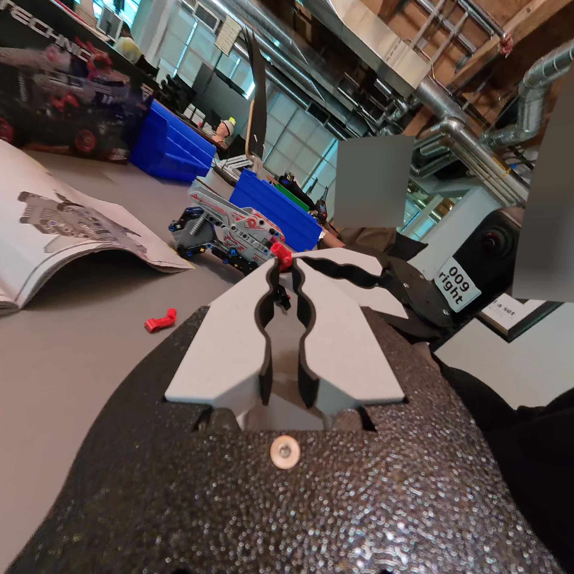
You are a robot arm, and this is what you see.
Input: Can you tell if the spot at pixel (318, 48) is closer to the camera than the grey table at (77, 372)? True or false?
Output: False
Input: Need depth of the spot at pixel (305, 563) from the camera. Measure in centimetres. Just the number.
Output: 3.7
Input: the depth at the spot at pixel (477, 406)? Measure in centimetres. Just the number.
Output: 24.9
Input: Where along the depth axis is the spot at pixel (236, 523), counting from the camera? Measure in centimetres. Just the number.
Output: 4.1
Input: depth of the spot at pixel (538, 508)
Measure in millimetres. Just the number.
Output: 165
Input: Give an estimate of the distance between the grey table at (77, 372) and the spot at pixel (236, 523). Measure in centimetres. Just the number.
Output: 13.8
